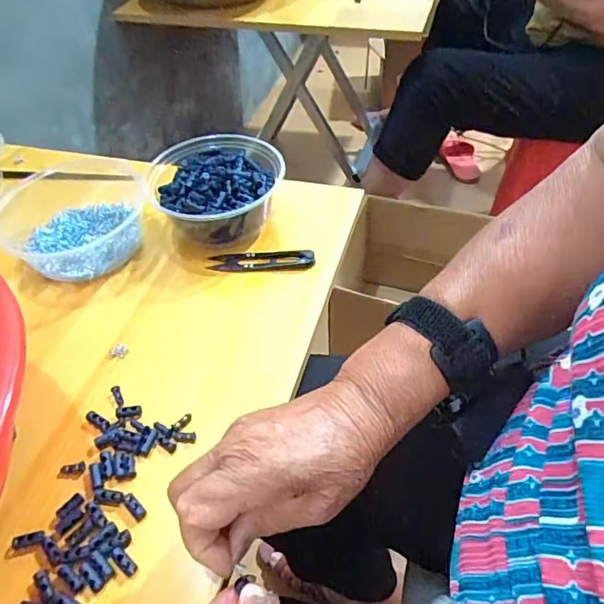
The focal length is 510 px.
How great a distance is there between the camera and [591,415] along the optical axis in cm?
20.2

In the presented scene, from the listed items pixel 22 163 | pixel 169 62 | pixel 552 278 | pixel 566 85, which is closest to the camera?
pixel 552 278

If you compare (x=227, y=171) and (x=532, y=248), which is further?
(x=227, y=171)

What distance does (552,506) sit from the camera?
225 mm

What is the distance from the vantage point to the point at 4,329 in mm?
306

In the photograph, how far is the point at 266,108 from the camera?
167.9 cm

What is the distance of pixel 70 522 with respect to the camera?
0.33 meters

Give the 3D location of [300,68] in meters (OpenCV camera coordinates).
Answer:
(-0.003, -0.530, 1.155)

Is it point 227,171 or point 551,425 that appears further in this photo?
point 227,171

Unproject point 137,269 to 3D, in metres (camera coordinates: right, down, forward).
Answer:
(-0.156, -0.031, 0.482)

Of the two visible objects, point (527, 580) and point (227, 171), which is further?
point (227, 171)

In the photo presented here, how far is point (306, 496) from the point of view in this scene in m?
0.27

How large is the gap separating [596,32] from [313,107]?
0.58 m

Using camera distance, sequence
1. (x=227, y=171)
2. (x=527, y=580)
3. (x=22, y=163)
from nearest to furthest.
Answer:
(x=527, y=580) → (x=227, y=171) → (x=22, y=163)

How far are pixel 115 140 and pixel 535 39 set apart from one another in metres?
0.85

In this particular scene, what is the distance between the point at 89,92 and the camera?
0.94 metres

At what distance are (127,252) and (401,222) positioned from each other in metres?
0.62

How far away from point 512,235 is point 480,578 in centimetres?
18.8

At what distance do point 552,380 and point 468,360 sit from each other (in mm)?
45

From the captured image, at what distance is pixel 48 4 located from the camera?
820 millimetres

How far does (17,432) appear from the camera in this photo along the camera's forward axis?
38.1 cm

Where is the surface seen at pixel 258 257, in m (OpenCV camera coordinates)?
(-0.042, -0.043, 0.485)

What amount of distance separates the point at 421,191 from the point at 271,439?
4.020 ft
